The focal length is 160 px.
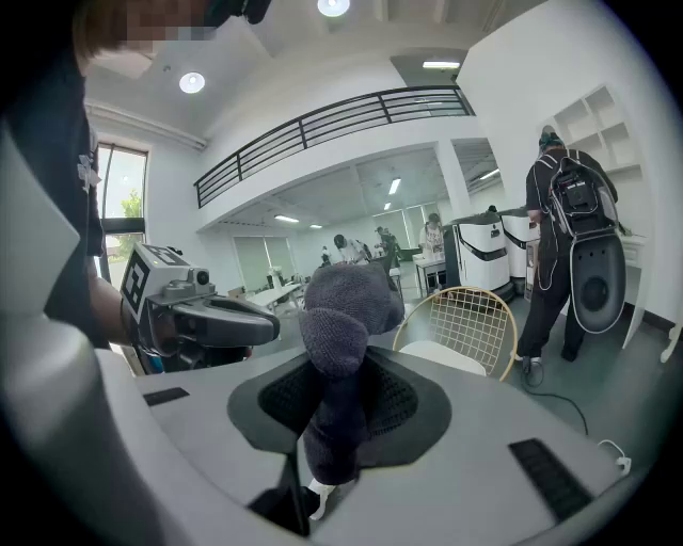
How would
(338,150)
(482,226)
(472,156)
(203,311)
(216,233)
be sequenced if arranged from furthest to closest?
(216,233), (472,156), (338,150), (482,226), (203,311)

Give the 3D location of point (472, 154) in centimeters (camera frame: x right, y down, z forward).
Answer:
(305.1, -266.6, 273.3)

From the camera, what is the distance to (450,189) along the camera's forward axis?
6.880ft

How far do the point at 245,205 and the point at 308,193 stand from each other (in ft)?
4.945

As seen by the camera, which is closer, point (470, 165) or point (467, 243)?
point (467, 243)

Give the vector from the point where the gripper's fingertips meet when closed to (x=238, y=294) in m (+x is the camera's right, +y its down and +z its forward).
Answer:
(-2.971, 0.752, 3.994)

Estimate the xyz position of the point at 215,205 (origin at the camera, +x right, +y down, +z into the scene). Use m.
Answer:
(-2.808, -1.349, 2.872)

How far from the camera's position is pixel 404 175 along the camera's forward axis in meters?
3.692

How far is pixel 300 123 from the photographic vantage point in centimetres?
236.7

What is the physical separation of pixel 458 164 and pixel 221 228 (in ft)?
18.451

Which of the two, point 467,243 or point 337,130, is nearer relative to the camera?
point 467,243

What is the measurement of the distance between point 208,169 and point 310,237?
3907 millimetres

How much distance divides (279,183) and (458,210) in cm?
295.1

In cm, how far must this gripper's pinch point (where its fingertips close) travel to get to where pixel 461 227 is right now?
203.5

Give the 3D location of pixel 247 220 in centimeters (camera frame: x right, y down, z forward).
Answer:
(-293.8, -142.5, 442.2)

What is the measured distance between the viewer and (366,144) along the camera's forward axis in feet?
6.991

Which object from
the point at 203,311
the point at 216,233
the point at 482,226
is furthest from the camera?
the point at 216,233

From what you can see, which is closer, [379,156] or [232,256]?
[379,156]

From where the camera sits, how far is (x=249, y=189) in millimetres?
2649

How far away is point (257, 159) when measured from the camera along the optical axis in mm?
2675

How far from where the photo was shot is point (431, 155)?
2786 mm

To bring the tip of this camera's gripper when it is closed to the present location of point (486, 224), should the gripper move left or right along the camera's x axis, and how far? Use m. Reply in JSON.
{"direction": "right", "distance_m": 1.507}

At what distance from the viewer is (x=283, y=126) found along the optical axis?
7.932 ft

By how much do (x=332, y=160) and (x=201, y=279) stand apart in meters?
2.718

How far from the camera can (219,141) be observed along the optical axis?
2685 mm

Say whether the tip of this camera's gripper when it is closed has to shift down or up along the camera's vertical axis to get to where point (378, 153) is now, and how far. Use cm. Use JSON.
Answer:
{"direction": "up", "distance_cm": 181.3}

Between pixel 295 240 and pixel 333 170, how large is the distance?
3980 millimetres
